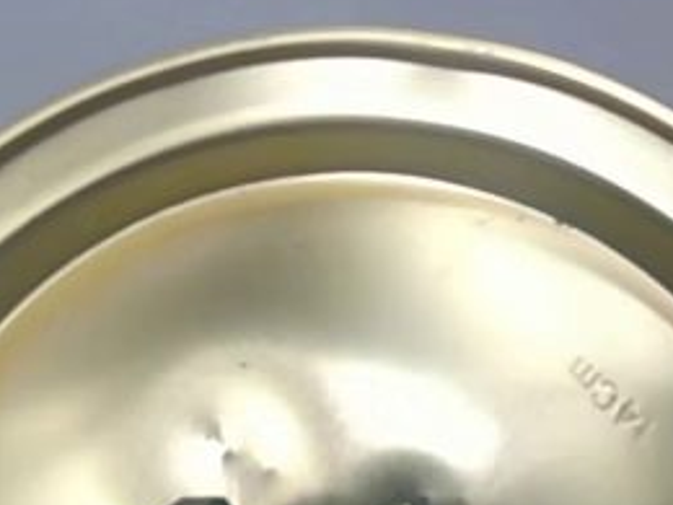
Prompt: How far back from the lens is the surface at 24,84? (in inches) Answer in JSON.
Response: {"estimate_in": 12.2}

Prompt: Depth check: is the surface at 159,11 in front of the surface at 42,151 from the camera's point of view? Answer in JSON.
Response: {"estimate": false}

Prompt: Guess how far the surface at 508,358 is from the lens. (in inches) Answer in JSON.
Response: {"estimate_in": 5.5}

